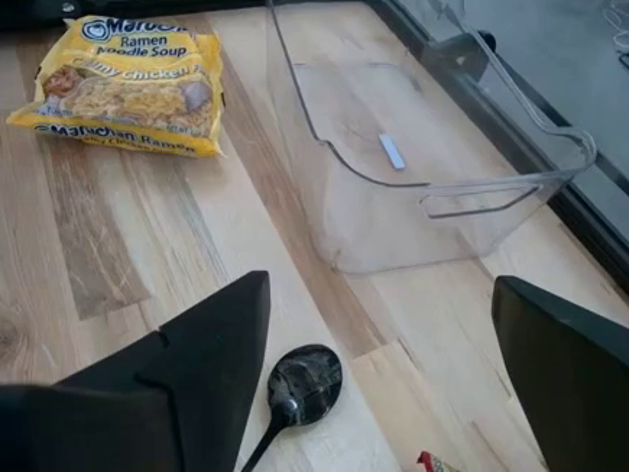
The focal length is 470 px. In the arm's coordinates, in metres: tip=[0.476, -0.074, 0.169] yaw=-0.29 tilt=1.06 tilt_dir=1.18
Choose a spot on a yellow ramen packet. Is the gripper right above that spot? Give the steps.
Yellow ramen packet: pixel (130, 89)
Going straight down, the gripper lands at: (299, 464)
Gap right in the picture ~ -0.138 m
Gap up in the picture ~ 0.220 m
Picture right, in the arm's axes = (cos(yaw), sin(yaw)) = (cos(-0.29), sin(-0.29)) = (0.958, -0.286)
Picture up, in the arm's axes = (-sin(yaw), cos(yaw)) = (0.286, 0.958)
Move = gap right * picture right + gap up * picture up = -0.138 * (0.958, -0.286) + 0.220 * (0.286, 0.958) = (-0.069, 0.250) m
Goal = tip + move = (0.476, -0.074) + (-0.069, 0.250) = (0.407, 0.176) m
Length of the move = sqrt((-0.069)**2 + 0.250**2) = 0.259 m
Lined up (within 0.02 m)? 0.259 >= 0.02, so no
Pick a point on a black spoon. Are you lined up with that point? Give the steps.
Black spoon: pixel (297, 387)
Going straight down, the gripper lands at: (299, 464)
Gap right in the picture ~ -0.006 m
Gap up in the picture ~ 0.036 m
Picture right, in the arm's axes = (cos(yaw), sin(yaw)) = (cos(-0.29), sin(-0.29)) = (0.958, -0.286)
Picture up, in the arm's axes = (-sin(yaw), cos(yaw)) = (0.286, 0.958)
Move = gap right * picture right + gap up * picture up = -0.006 * (0.958, -0.286) + 0.036 * (0.286, 0.958) = (0.005, 0.036) m
Goal = tip + move = (0.476, -0.074) + (0.005, 0.036) = (0.481, -0.038) m
Length of the move = sqrt(0.005**2 + 0.036**2) = 0.036 m
Lined up (within 0.02 m)? 0.036 >= 0.02, so no
